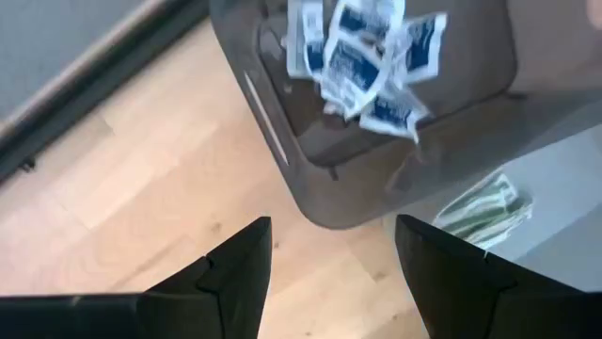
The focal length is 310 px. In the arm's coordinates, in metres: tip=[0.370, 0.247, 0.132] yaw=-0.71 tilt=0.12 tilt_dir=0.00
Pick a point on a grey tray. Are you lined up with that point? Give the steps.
Grey tray: pixel (564, 188)
Where the gripper would land: (302, 150)
Offset right in the image ≈ 0.225 m
Offset up in the image ≈ -0.036 m
Image right, in the arm's axes = (cos(yaw), sin(yaw)) = (cos(-0.71), sin(-0.71)) = (0.758, -0.652)
Image up, in the arm's axes = (-sin(yaw), cos(yaw)) = (0.652, 0.758)
Move = offset right · image right + offset up · image up = 0.225 · (0.758, -0.652) + (-0.036) · (0.652, 0.758) = (0.147, -0.174) m
Target = tip + move = (0.370, 0.247) + (0.147, -0.174) = (0.517, 0.073) m
Distance to move = √(0.147² + (-0.174)²) = 0.228 m
Lined up (within 0.02 m)? 0.228 ≥ 0.02, so no
